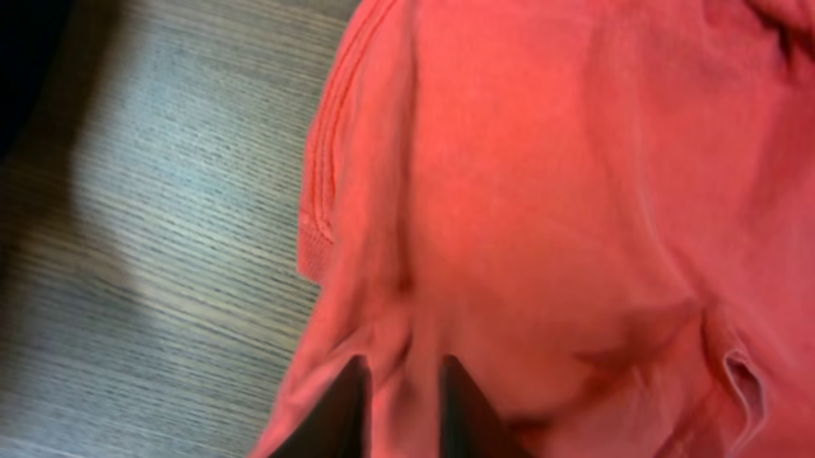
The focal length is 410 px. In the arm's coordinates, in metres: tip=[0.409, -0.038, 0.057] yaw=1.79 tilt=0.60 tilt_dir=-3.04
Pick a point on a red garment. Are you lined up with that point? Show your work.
Red garment: pixel (558, 210)
Spot straight below the gripper: (392, 340)
Error right in the picture ≈ 0.068 m
Error up in the picture ≈ 0.052 m
Picture right, in the arm's axes = (cos(yaw), sin(yaw)) = (cos(1.79), sin(1.79)) = (-0.217, 0.976)
Picture up, in the arm's axes = (-sin(yaw), cos(yaw)) = (-0.976, -0.217)
Move = error right × picture right + error up × picture up = 0.068 × (-0.217, 0.976) + 0.052 × (-0.976, -0.217) = (-0.066, 0.055) m
Goal = tip + move = (0.409, -0.038) + (-0.066, 0.055) = (0.343, 0.017) m
Length of the move = √((-0.066)² + 0.055²) = 0.086 m
Lined up (within 0.02 m)? 0.086 ≥ 0.02, so no
